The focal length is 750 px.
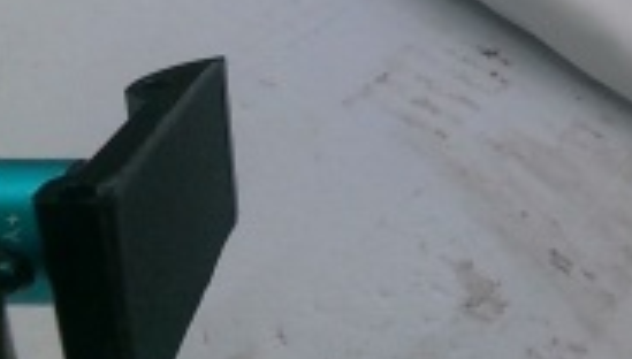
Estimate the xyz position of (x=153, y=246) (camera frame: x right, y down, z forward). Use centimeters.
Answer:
(-1.7, 0.7, 8.5)

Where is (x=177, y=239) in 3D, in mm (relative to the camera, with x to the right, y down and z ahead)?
(-16, 7, 92)

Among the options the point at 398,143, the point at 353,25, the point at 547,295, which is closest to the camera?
the point at 547,295

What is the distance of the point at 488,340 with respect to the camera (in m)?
0.221

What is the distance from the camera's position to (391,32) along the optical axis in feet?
1.029

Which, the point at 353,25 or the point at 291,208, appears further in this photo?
the point at 353,25

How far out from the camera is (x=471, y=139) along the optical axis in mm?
275

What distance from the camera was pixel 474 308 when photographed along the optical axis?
0.228 metres

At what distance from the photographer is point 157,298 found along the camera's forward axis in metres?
0.087

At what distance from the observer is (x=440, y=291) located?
23.2cm

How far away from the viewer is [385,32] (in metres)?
0.314

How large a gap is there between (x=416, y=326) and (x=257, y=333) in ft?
0.150

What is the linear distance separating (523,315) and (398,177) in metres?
0.064

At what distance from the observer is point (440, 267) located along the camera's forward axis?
0.237m

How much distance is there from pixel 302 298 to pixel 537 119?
119mm

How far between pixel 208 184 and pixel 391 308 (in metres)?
0.137

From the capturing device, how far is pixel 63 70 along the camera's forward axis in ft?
0.950

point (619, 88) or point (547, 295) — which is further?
point (619, 88)

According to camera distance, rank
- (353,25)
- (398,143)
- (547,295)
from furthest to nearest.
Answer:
1. (353,25)
2. (398,143)
3. (547,295)

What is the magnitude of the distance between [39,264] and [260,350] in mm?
138

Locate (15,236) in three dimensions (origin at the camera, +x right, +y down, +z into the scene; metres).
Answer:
(-0.032, 0.006, 0.087)

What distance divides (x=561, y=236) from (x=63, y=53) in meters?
0.196

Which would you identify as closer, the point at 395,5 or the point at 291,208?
the point at 291,208
